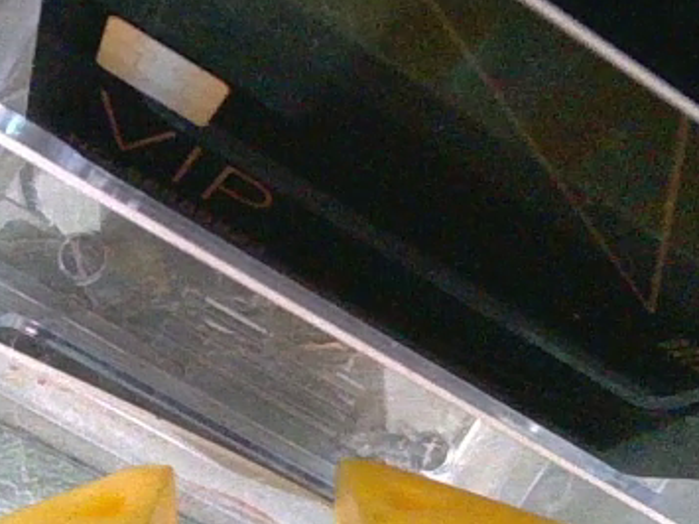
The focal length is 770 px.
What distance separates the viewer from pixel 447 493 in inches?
3.32

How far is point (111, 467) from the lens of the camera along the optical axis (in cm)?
14.0

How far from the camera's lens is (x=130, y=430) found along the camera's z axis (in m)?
0.14

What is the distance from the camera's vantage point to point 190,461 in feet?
0.46

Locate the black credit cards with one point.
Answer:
[400,213]

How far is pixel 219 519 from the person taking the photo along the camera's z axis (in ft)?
0.48
